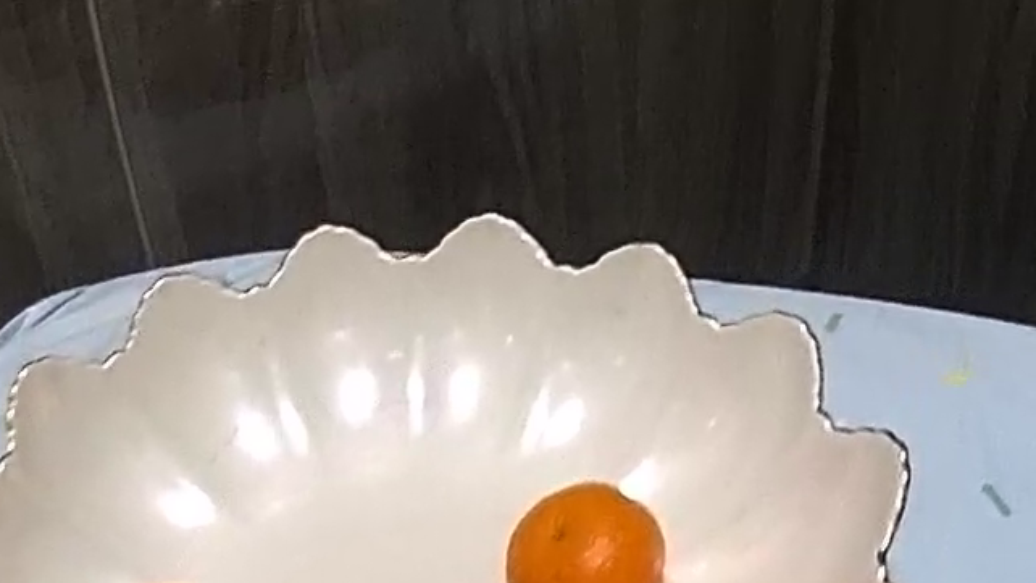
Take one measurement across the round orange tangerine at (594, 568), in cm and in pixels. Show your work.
Real size ≈ 4.6 cm
Edge pixels: (504, 568), (665, 568)
Size in pixels = 665 - 504 = 161 px
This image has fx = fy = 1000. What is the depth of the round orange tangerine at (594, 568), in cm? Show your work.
Depth = focal length * real size / size in pixels = 1000 * 4.6 / 161 = 28.6 cm
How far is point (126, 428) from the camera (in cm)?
31.4
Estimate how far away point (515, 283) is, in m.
0.356
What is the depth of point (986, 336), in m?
0.416
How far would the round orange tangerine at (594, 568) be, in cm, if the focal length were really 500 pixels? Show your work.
Depth = focal length * real size / size in pixels = 500 * 4.6 / 161 = 14.3 cm
